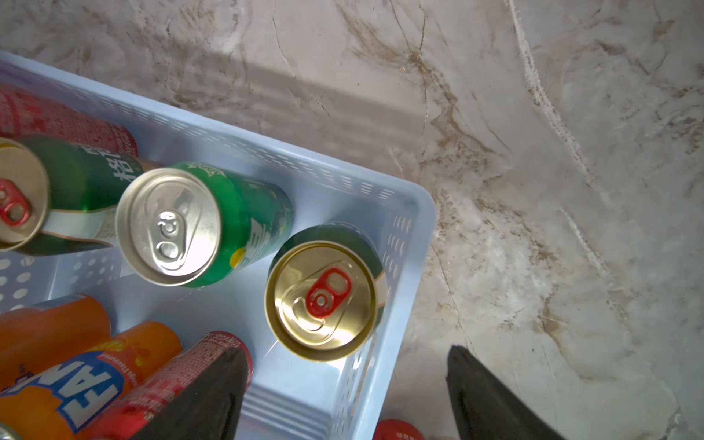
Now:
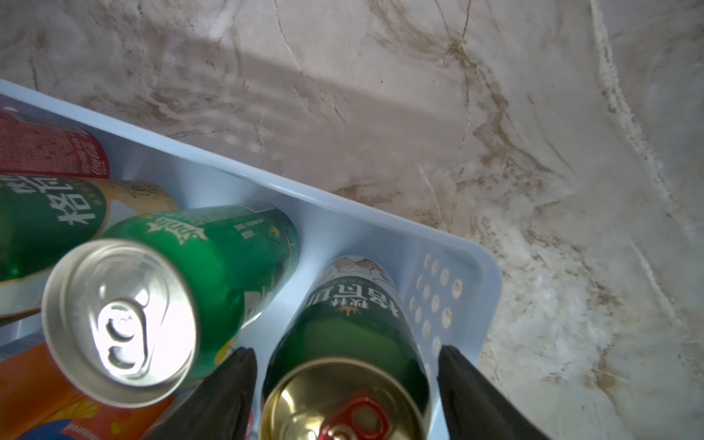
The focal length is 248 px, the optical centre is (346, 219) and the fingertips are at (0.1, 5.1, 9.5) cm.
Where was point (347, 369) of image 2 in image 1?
[325, 249]
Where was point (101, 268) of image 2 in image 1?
[157, 190]
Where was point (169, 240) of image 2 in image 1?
[202, 173]
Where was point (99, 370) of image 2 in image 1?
[148, 264]
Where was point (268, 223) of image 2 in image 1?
[268, 187]
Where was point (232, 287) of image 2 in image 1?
[243, 209]
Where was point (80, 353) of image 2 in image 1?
[136, 252]
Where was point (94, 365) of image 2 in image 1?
[145, 261]
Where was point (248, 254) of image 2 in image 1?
[254, 197]
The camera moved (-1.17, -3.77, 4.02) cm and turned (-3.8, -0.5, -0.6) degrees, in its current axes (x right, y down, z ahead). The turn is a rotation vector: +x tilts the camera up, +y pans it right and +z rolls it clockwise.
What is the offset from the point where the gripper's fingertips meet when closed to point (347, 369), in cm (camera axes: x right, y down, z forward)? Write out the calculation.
Match in image 1: (325, 249)
Lens distortion: small
Without the rotation = (325, 249) rotated by (3.8, 0.5, 0.6) degrees = (327, 232)
Disparity in y = 232 - 369 = -137 px
Pixels from centre = 232 - 219 = 13 px
Depth = (focal length * move down - pixels from centre * move ahead) / disparity = (248 * (-3.77) - 13 * 4.02) / (-137) = (-934.96 - 52.26) / (-137) = -987.22 / (-137) = 7.2 cm
Right of the camera ≈ 0.0 cm
Down from the camera ≈ 4.1 cm
Offset = (right, down, depth) - fingertips = (0.0, 4.1, 7.2) - (0.1, 5.1, 9.5) = (-0.1, -1.0, -2.3) cm
Would closing now pinch that exact spot? no
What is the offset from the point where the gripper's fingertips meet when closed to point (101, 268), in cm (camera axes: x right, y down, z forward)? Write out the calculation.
Match in image 1: (157, 190)
Lens distortion: small
Without the rotation = (157, 190) rotated by (3.8, 0.5, 0.6) degrees = (159, 171)
Disparity in y = 171 - 268 = -97 px
Pixels from centre = 171 - 219 = -48 px
Depth = (focal length * move down - pixels from centre * move ahead) / disparity = (248 * (-3.77) - (-48) * 4.02) / (-97) = (-934.96 - (-192.96)) / (-97) = -742 / (-97) = 7.6 cm
Right of the camera = (x - centre x) * depth / focal length = (101 - 346) * 7.6 / 248 = -7.5 cm
Down from the camera = (y - centre y) * depth / focal length = (268 - 219) * 7.6 / 248 = 1.5 cm
Offset = (right, down, depth) - fingertips = (-7.5, 1.5, 7.6) - (0.1, 5.1, 9.5) = (-7.6, -3.6, -1.9) cm
Would closing now pinch that exact spot? no
